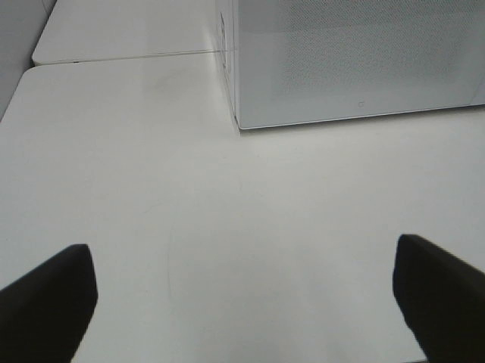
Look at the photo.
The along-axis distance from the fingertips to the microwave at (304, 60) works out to 15.2in.
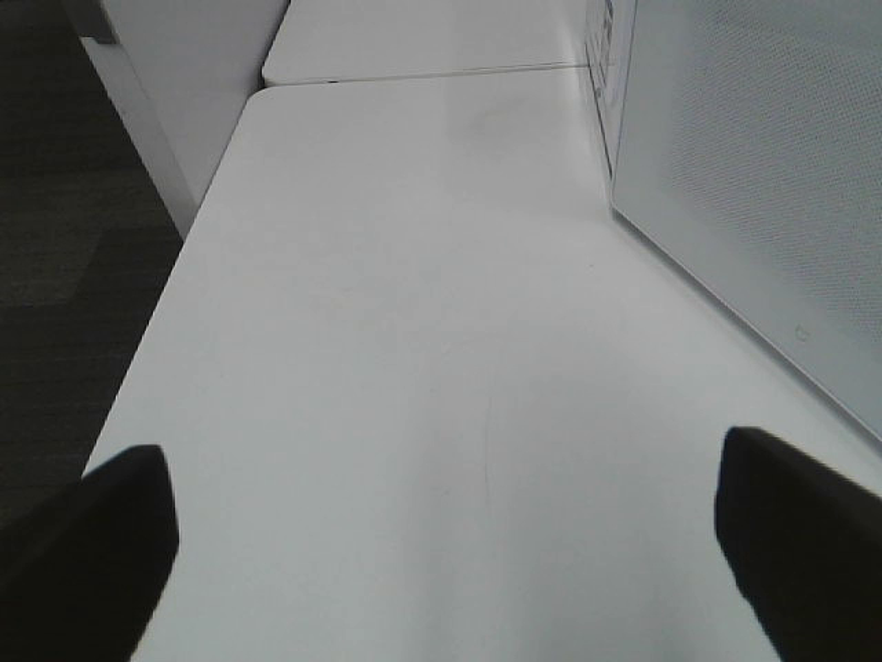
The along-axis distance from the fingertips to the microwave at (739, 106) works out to 11.1in.
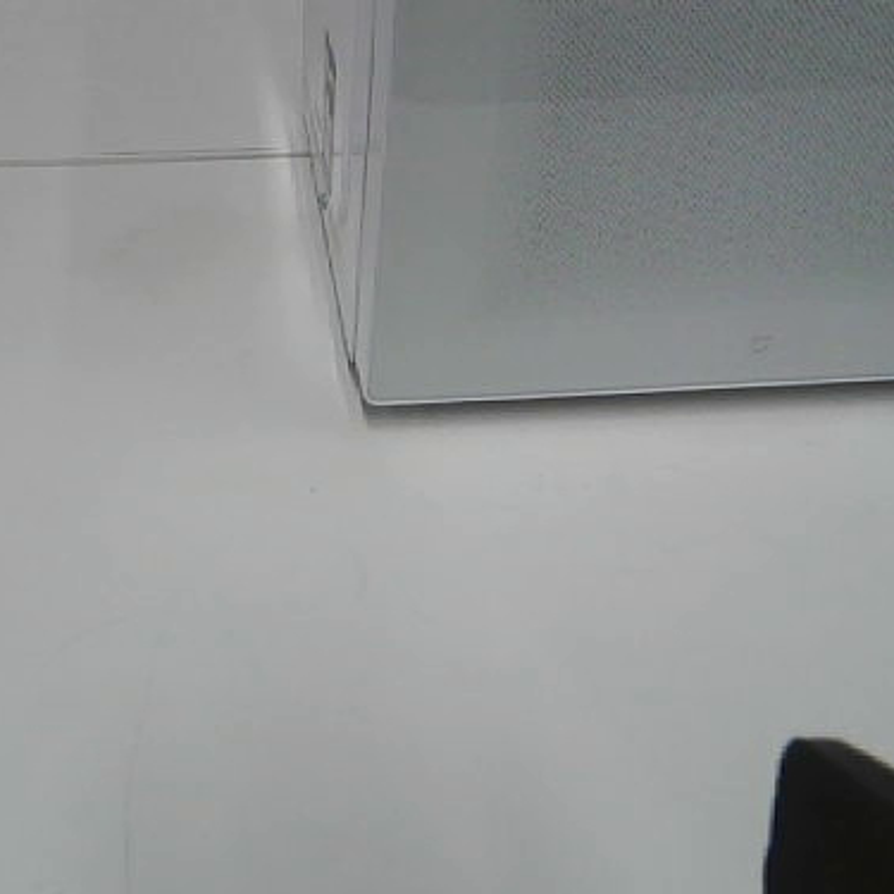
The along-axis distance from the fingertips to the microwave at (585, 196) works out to 15.1in.
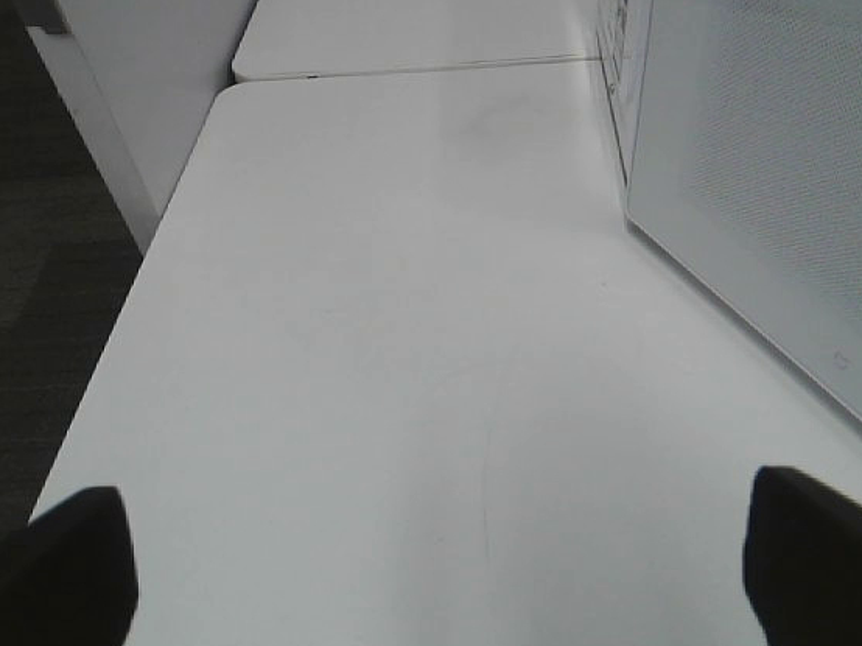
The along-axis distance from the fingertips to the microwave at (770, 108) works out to 11.1in.
